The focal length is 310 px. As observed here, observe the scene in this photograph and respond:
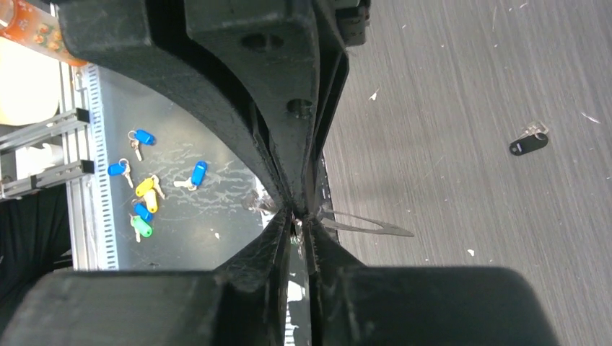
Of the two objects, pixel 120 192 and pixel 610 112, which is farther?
pixel 120 192

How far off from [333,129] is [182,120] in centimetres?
30.0

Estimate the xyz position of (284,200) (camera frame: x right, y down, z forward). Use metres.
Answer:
(-0.008, 0.011, 0.140)

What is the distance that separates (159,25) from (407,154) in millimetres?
468

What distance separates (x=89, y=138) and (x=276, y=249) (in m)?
0.751

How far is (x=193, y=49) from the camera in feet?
0.230

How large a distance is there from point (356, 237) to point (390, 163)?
0.131 meters

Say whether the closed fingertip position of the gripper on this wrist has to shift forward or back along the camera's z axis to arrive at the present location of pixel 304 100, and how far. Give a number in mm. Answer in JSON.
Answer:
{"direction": "back", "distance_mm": 61}

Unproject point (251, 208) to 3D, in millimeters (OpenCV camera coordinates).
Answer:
(-90, 57, 558)

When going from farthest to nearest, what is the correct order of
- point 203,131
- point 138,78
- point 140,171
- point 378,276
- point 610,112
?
1. point 140,171
2. point 203,131
3. point 610,112
4. point 138,78
5. point 378,276

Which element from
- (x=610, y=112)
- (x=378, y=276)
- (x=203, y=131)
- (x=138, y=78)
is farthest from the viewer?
(x=203, y=131)

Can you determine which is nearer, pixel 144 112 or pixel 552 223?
pixel 552 223

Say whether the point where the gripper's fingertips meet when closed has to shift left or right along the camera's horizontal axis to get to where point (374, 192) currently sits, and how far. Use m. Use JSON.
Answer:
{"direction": "right", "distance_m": 0.119}

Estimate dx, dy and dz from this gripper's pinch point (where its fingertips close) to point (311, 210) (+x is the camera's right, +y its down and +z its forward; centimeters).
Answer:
(0.7, -0.2, 0.1)

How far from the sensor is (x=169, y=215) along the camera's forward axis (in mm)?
607

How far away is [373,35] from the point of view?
51.2 centimetres

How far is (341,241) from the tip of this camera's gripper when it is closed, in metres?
0.377

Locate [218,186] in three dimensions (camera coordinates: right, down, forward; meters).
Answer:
(-0.156, 0.017, 0.580)

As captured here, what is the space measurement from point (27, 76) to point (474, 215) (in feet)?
3.326

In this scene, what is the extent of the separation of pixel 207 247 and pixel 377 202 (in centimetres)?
32.0

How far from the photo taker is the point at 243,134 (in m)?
0.104

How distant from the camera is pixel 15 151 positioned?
74.5cm

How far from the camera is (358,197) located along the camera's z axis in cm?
50.6

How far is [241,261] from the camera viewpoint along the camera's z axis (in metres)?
0.085

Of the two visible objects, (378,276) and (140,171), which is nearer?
(378,276)

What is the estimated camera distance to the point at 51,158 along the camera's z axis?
0.709 metres

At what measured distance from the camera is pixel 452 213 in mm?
463
